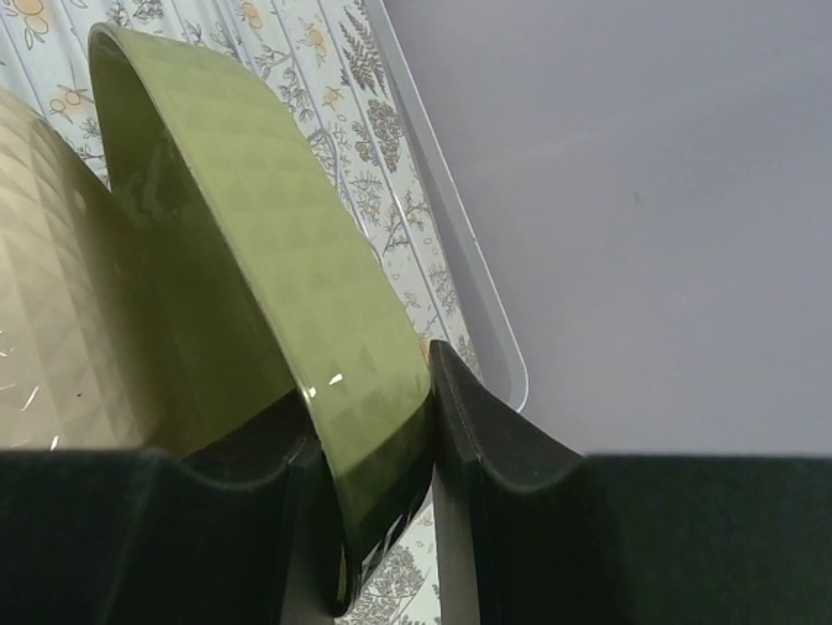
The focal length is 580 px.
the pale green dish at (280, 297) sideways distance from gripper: Left: 17 millimeters
